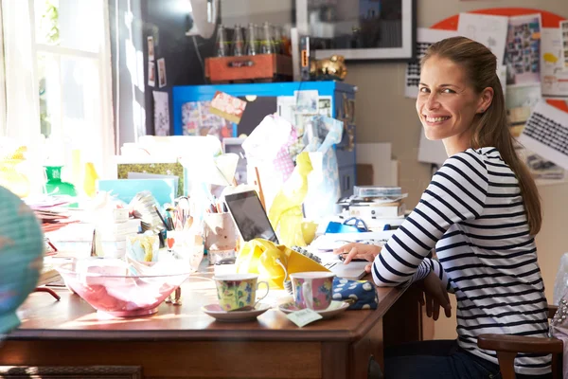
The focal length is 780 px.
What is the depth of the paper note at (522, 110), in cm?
405.9
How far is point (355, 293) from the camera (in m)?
1.579
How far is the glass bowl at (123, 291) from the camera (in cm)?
152.4
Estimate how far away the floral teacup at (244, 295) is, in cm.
147.1
